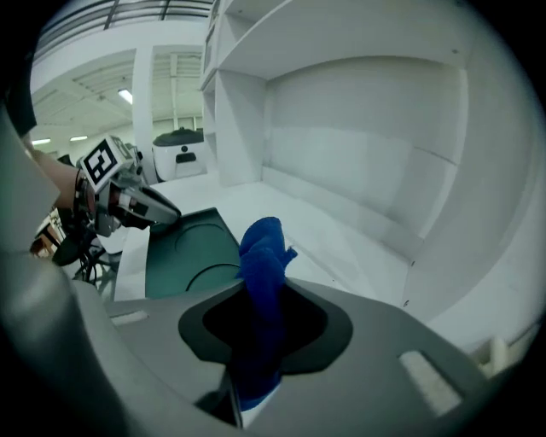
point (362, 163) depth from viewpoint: 30.3 cm
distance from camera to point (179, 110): 287.0 cm
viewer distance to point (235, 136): 48.7 cm
